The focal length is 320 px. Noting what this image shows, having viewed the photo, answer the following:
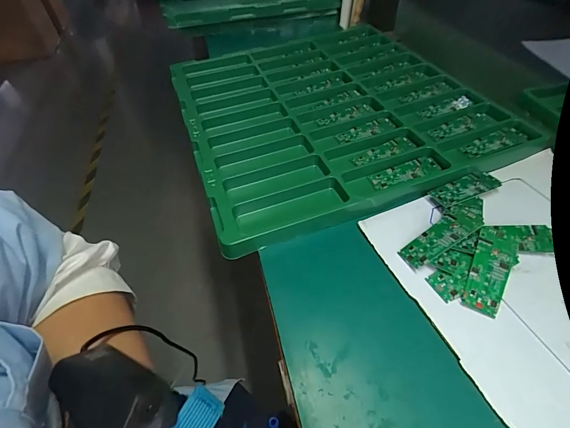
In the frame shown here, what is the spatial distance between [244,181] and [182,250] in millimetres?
1098

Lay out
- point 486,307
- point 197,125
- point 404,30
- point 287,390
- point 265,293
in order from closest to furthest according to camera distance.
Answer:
point 287,390
point 486,307
point 197,125
point 404,30
point 265,293

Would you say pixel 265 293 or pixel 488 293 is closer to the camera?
pixel 488 293

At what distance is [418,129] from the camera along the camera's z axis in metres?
0.382

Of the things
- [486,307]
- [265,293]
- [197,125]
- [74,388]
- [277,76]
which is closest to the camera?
[74,388]

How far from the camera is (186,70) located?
0.515 meters

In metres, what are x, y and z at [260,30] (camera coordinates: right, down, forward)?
(-0.048, -0.369, 0.639)

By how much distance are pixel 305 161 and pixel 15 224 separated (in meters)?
0.258

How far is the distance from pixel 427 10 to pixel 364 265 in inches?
25.58

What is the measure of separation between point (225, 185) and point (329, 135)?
5.84 inches

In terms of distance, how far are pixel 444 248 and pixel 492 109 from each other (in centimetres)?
23.1

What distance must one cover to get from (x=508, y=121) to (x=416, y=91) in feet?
0.412

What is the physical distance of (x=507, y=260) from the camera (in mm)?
255

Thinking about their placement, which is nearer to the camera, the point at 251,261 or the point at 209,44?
the point at 209,44

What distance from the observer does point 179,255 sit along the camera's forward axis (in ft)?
4.451

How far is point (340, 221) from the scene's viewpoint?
310 mm

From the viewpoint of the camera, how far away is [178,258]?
53.31 inches

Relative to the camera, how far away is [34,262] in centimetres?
21.7

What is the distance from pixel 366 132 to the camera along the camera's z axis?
15.26 inches

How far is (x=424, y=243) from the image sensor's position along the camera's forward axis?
275 mm

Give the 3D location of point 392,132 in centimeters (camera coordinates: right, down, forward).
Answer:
(12.6, -9.4, 36.9)

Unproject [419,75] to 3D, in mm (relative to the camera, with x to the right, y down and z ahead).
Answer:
(199, -205, 470)

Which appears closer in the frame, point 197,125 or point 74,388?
point 74,388
